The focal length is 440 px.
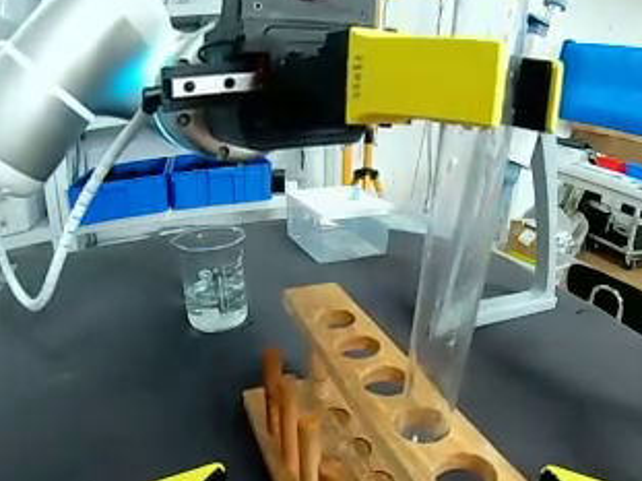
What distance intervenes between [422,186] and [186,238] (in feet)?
8.153

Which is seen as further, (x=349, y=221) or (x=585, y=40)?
(x=585, y=40)

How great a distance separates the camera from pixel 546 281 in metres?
0.410

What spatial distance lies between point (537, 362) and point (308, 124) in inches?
11.13

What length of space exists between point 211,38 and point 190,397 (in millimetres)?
239

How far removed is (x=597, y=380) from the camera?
292mm

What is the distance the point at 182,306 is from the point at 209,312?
0.235 feet

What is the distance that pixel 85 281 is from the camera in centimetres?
50.8

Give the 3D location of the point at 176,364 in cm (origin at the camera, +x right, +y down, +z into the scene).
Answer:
(-12.2, 9.7, 33.7)

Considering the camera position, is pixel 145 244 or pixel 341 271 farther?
pixel 145 244

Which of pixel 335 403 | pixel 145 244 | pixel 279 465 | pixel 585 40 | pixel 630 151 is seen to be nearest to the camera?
pixel 279 465

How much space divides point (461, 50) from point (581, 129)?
354.3cm

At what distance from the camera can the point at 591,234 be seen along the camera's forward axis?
2.856 m

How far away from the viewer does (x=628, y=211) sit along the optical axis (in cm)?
260.6

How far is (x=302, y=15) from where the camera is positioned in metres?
0.176

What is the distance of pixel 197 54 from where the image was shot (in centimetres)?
23.5

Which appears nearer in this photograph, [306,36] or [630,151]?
[306,36]

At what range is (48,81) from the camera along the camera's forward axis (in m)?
0.226

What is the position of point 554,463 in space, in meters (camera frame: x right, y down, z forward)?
(0.144, 0.136, 0.216)

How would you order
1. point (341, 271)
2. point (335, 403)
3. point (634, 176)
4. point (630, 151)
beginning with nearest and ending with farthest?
point (335, 403) < point (341, 271) < point (634, 176) < point (630, 151)

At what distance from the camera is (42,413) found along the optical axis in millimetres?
271

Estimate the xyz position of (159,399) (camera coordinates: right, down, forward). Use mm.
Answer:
(-123, 112, 293)

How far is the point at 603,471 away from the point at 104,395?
36.5 cm
